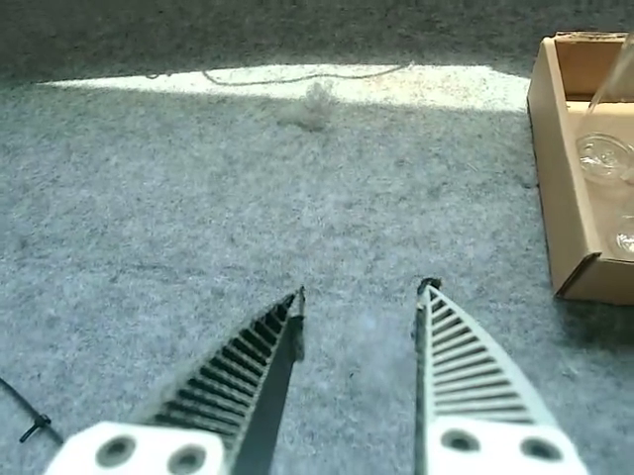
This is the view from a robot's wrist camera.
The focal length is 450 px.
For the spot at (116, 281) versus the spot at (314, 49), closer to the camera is the spot at (116, 281).
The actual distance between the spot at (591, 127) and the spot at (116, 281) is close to 0.294 meters.
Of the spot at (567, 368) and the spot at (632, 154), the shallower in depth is the spot at (567, 368).
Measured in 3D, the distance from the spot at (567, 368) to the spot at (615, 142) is 0.146 meters.
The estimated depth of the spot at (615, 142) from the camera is 0.264 meters.
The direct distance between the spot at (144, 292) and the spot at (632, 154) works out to 0.287 meters.
